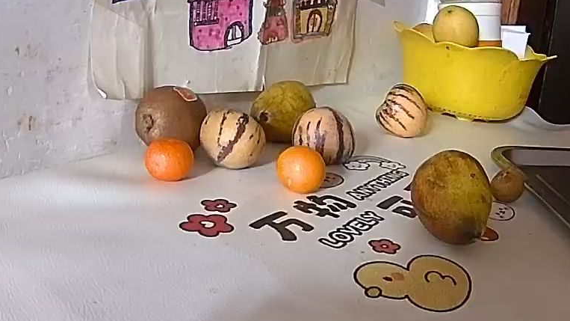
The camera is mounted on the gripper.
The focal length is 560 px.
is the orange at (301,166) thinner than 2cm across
No.
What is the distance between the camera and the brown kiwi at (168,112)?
Approximately 15.7in.
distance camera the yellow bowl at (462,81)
Approximately 25.3in.
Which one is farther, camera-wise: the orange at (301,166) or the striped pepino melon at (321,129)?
The striped pepino melon.
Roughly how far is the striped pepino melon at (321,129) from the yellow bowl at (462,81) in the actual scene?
Approximately 11.0in.
